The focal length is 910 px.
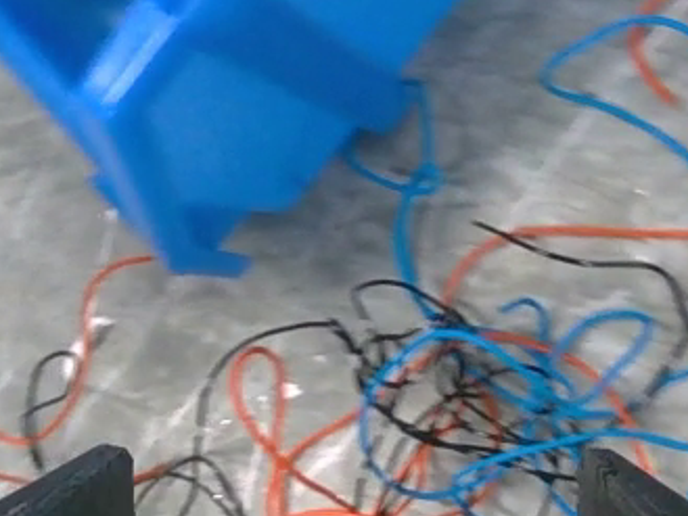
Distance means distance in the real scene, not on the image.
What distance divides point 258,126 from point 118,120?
0.053 meters

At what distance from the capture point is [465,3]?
0.902ft

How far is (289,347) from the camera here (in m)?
0.293

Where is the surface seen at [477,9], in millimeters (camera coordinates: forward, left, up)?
(273, -40, 72)

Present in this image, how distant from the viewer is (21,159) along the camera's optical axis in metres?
0.346

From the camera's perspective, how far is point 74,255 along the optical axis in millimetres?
333

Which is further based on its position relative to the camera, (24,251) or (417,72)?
(24,251)

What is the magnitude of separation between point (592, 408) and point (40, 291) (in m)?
0.204

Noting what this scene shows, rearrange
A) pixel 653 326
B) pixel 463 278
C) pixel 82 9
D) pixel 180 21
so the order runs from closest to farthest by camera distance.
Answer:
pixel 180 21, pixel 653 326, pixel 463 278, pixel 82 9

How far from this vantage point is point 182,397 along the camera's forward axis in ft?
1.013

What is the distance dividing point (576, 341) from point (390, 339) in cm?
5.7

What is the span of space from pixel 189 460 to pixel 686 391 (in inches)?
6.43

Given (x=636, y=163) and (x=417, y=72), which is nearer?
(x=636, y=163)

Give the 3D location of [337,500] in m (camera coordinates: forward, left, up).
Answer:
(0.281, 0.002, -0.077)

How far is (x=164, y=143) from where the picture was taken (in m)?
0.205

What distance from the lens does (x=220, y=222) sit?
256mm

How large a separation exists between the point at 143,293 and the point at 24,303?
0.178 feet

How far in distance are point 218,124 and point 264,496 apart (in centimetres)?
13.2

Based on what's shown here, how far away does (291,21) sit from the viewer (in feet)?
0.694

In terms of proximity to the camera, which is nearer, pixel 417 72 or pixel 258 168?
pixel 258 168

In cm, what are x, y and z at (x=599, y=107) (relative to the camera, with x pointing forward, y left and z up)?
(25.6, -7.1, 4.2)

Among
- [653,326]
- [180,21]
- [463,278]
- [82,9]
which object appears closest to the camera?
[180,21]

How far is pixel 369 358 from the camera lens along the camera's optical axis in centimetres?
28.0
